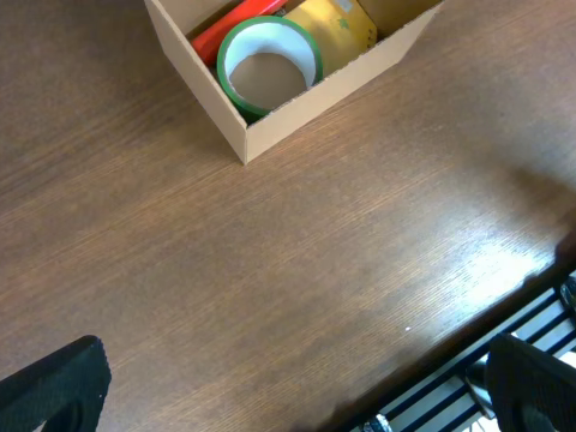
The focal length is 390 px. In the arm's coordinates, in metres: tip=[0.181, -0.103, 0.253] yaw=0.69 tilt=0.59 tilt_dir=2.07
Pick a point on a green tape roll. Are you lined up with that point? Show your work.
Green tape roll: pixel (270, 35)
Going straight down, the gripper lands at: (264, 288)
Offset right in the picture ≈ -0.002 m
Offset up in the picture ≈ 0.226 m
Picture right, in the arm's axes = (cos(yaw), sin(yaw)) = (cos(0.69), sin(0.69)) = (0.771, 0.637)
Picture up, in the arm's axes = (-sin(yaw), cos(yaw)) = (-0.637, 0.771)
Move = offset right × picture right + offset up × picture up = -0.002 × (0.771, 0.637) + 0.226 × (-0.637, 0.771) = (-0.146, 0.173) m
New position = tip + move = (0.181, -0.103) + (-0.146, 0.173) = (0.035, 0.070) m
Distance to move = √((-0.146)² + 0.173²) = 0.226 m
Lined up (within 0.02 m)? 0.226 ≥ 0.02, so no
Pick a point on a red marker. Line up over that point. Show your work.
Red marker: pixel (211, 37)
Going straight down, the gripper lands at: (264, 288)
Offset right in the picture ≈ -0.053 m
Offset up in the picture ≈ 0.219 m
Picture right, in the arm's axes = (cos(yaw), sin(yaw)) = (cos(0.69), sin(0.69)) = (0.771, 0.637)
Picture up, in the arm's axes = (-sin(yaw), cos(yaw)) = (-0.637, 0.771)
Move = offset right × picture right + offset up × picture up = -0.053 × (0.771, 0.637) + 0.219 × (-0.637, 0.771) = (-0.180, 0.135) m
New position = tip + move = (0.181, -0.103) + (-0.180, 0.135) = (0.001, 0.032) m
Distance to move = √((-0.180)² + 0.135²) = 0.225 m
Lined up already (within 0.02 m)? 0.225 ≥ 0.02, so no
